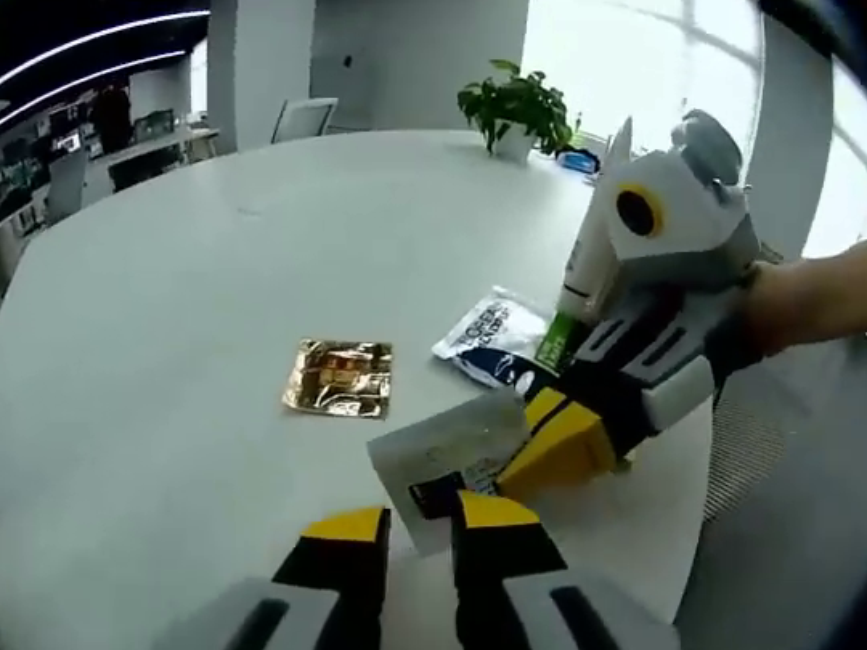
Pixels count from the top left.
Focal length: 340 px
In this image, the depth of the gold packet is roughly 8 inches.
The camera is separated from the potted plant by 31 inches.
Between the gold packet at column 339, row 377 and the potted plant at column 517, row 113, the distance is 38 inches.
